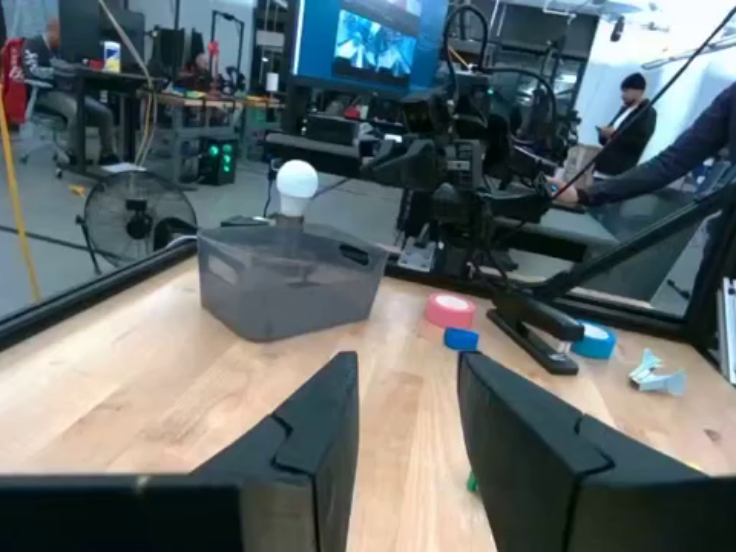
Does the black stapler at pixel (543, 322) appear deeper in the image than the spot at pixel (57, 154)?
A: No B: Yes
A
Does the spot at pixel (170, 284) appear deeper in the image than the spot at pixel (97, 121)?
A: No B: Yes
A
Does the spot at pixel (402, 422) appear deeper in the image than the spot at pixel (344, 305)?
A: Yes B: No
B
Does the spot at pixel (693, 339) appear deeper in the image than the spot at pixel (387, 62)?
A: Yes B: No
B
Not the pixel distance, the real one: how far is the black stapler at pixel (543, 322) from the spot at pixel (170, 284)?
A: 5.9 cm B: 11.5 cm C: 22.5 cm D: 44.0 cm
D
